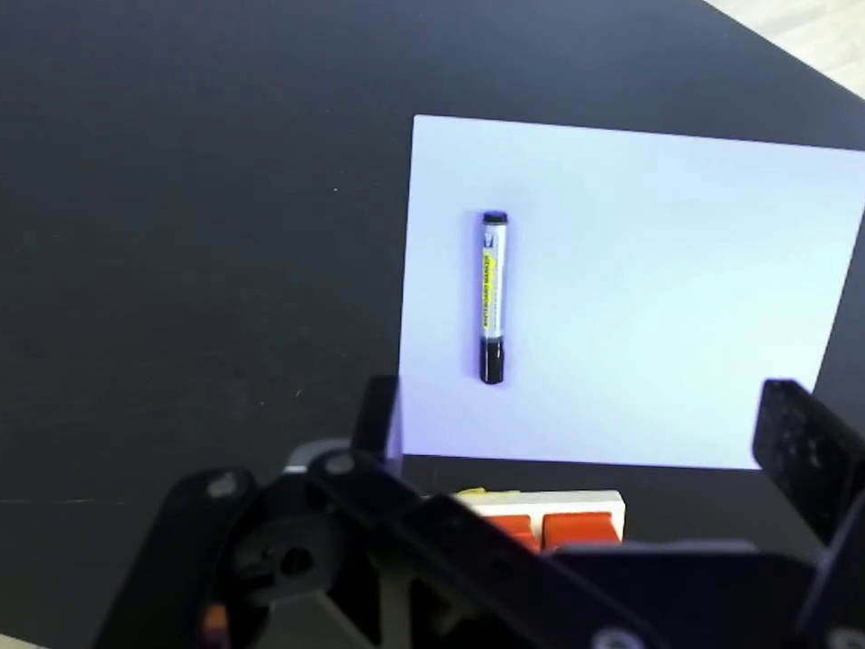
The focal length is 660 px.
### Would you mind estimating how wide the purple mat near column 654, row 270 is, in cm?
32.9 cm

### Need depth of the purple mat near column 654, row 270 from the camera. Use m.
0.486 m

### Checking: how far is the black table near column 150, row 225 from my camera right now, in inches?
17.9 in

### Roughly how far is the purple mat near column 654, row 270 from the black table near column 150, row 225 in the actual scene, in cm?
35.9 cm

